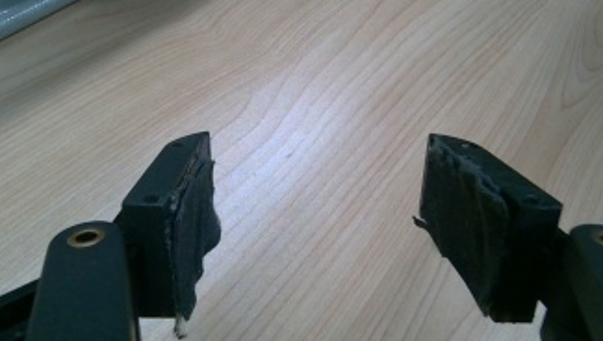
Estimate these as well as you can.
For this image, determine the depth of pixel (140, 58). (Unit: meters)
Approx. 0.198 m.
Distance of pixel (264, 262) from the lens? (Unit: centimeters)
Approx. 16.6 cm.
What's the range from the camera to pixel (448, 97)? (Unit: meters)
Approx. 0.231 m.
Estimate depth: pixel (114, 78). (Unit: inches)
Approx. 7.5 in.
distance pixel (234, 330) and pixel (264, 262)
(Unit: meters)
Approx. 0.029 m.
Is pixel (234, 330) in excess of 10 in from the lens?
No.
